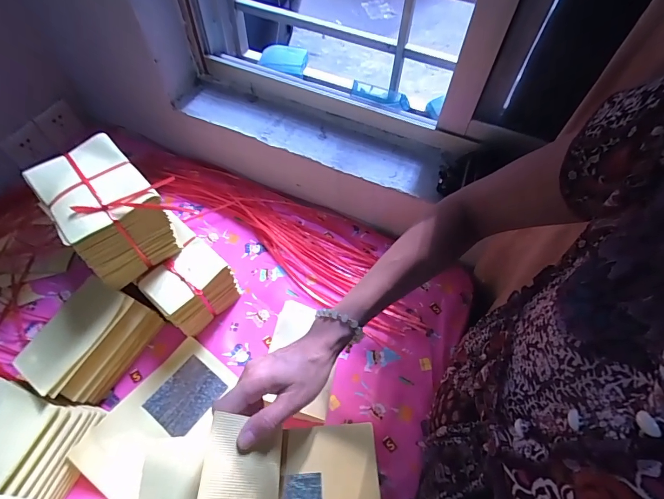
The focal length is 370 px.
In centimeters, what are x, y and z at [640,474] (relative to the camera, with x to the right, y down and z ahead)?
(16.0, 11.6, 19.3)

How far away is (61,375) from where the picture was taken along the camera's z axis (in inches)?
20.17

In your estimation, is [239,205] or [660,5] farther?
[239,205]

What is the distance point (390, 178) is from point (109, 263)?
476mm

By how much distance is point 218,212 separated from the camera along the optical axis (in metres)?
0.793

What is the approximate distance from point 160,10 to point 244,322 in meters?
0.591

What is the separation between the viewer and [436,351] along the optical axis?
657mm

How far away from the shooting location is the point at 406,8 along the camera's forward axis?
0.646m

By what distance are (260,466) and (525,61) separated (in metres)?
0.633

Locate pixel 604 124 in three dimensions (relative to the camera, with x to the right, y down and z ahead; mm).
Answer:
(202, -93, 277)

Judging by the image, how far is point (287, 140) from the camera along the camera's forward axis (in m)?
0.737

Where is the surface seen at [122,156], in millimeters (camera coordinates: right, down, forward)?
(-302, -134, 538)

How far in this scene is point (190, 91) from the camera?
82.1 cm

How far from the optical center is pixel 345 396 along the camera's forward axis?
61.2 cm

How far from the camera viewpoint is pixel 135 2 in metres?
0.650

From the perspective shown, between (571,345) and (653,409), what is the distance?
0.179 feet

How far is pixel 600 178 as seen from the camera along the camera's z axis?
27.8 centimetres

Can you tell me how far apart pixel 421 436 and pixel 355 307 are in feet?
1.073

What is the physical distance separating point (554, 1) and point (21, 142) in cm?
102.5

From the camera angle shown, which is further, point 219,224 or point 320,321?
point 219,224

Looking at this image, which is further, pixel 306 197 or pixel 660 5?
pixel 306 197

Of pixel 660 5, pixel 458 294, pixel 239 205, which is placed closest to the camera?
pixel 660 5

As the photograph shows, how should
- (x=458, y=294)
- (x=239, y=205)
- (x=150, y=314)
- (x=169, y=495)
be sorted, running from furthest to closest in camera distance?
(x=239, y=205)
(x=458, y=294)
(x=150, y=314)
(x=169, y=495)
